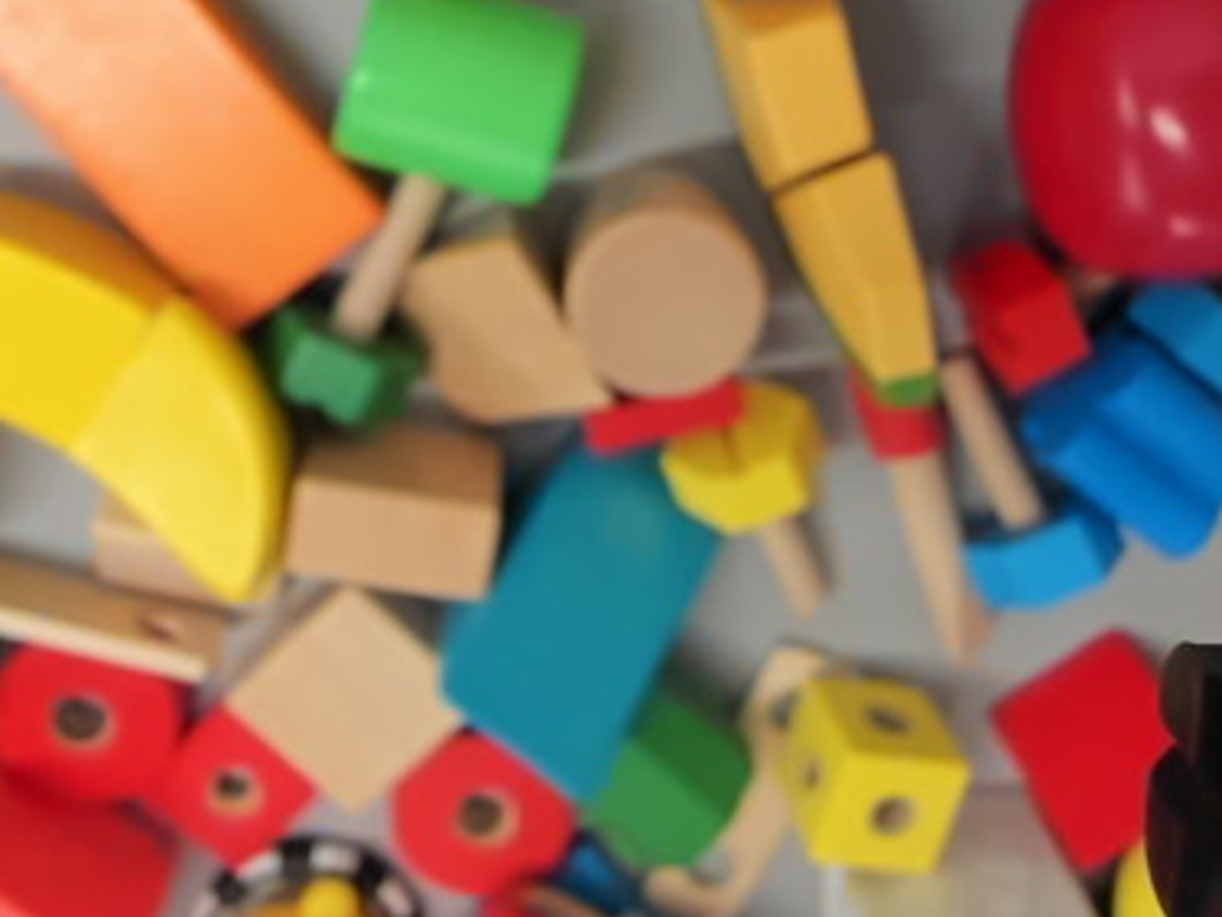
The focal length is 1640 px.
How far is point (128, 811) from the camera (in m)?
0.422
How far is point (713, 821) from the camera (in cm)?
39.2
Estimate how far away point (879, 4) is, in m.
0.371
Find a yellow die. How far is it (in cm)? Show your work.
Location: (872, 762)
Edges: (868, 870), (885, 682)
Size in pixels = √((885 - 868)² + (870 - 682)²) = 189 px
Actual size ≈ 4.4 cm
Distance = focal length · actual size / size in pixels = 1640 · 4.4 / 189 = 38.2 cm
